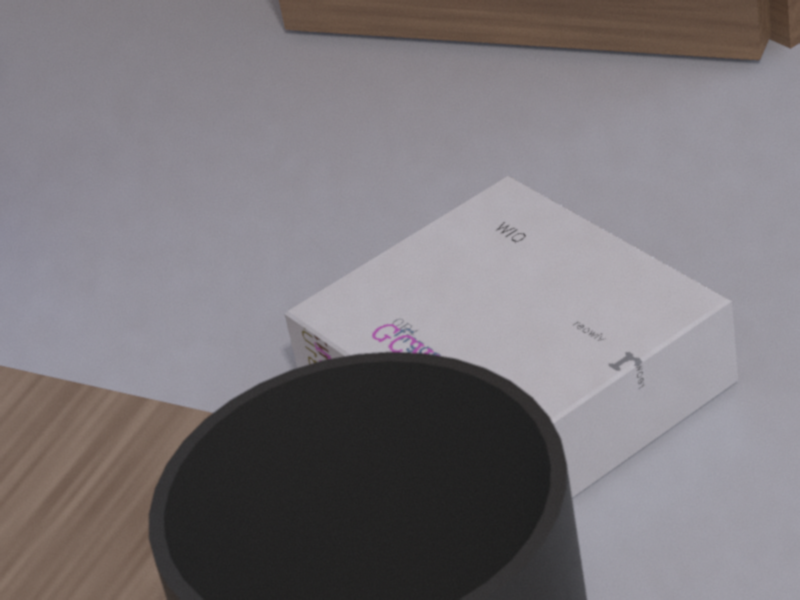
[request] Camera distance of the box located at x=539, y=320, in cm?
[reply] 54.3 cm
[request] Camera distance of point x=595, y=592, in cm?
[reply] 50.6 cm
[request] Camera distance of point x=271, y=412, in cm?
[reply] 44.2 cm
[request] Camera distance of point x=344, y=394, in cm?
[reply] 44.6 cm
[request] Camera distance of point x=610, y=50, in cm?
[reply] 68.1 cm
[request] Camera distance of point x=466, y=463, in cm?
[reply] 45.1 cm
